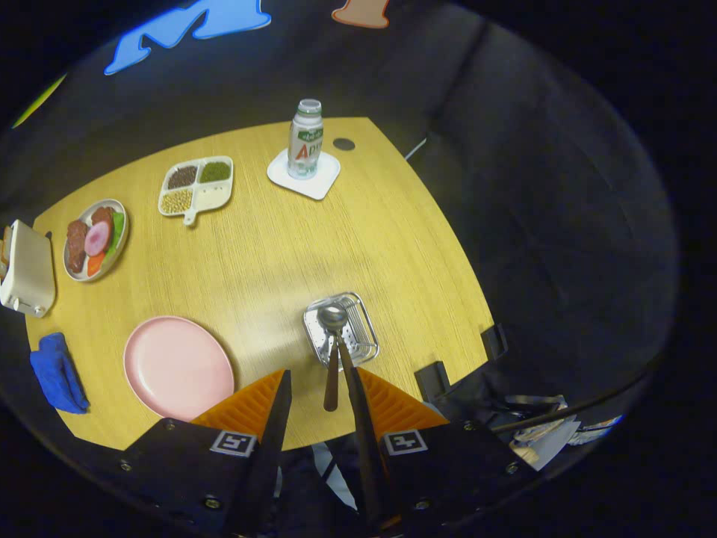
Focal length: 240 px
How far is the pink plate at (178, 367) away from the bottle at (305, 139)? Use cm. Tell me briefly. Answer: Around 48.4 cm.
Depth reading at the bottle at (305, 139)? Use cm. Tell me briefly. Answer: Around 36.4 cm.
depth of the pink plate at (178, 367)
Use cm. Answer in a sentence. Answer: The depth is 27.4 cm.
